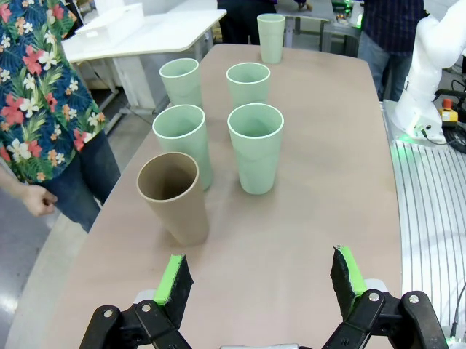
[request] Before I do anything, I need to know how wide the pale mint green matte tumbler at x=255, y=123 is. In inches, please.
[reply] roughly 2.9 inches
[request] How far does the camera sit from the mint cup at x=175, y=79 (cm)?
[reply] roughly 52.3 centimetres
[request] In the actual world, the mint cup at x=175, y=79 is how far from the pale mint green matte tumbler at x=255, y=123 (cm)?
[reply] roughly 20.6 centimetres
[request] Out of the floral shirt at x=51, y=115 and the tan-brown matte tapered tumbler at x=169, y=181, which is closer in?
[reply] the tan-brown matte tapered tumbler
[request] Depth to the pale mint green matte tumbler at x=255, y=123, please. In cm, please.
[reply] roughly 45.9 centimetres
